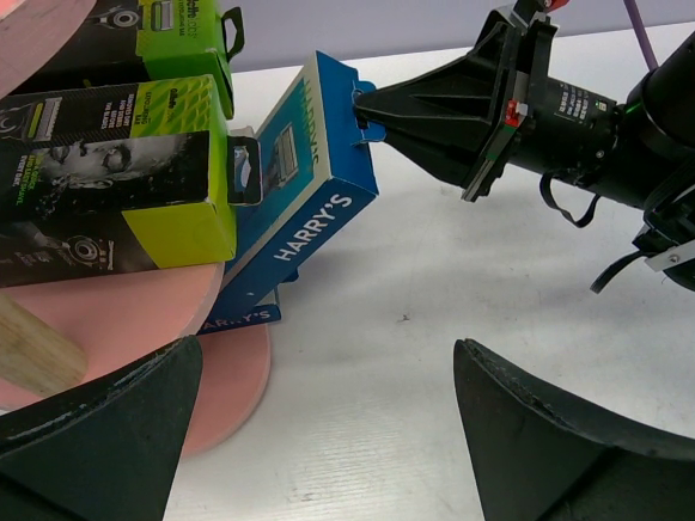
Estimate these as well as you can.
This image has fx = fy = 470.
Let me know the depth of the black-and-lime pack at (90, 182). Roughly is fine. Answer in a sentence.
The z-distance from the camera to the black-and-lime pack at (90, 182) is 235 mm.
how far forward along the gripper's pointing direction is the wooden post relative to the finger tips
Roughly is fine. Answer in a sentence.
Only counting the approach direction, the wooden post is forward of the fingertip plane by 22 mm.
Could you tell me how far to the left or right the black-and-lime pack at (90, 182) is from the fingers? Roughly is fine. Answer in a sentence.
The lateral offset of the black-and-lime pack at (90, 182) from the gripper fingertips is 125 mm left.
